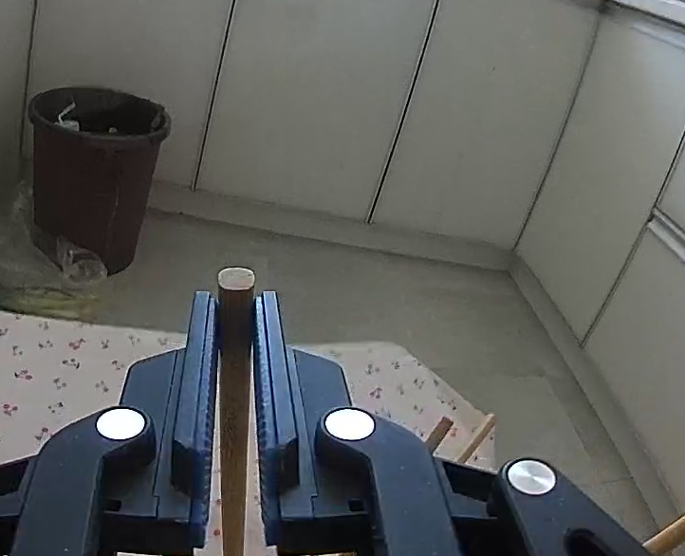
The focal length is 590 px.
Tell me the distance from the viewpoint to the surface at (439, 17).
Somewhere near 43.5 in.
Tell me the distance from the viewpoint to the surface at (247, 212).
Somewhere near 50.9 in.
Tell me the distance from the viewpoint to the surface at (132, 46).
Somewhere near 40.7 in.
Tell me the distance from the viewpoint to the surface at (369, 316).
Somewhere near 47.9 in.
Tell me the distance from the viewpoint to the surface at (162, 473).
Somewhere near 2.9 in.
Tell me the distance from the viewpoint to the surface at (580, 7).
Somewhere near 44.7 in.
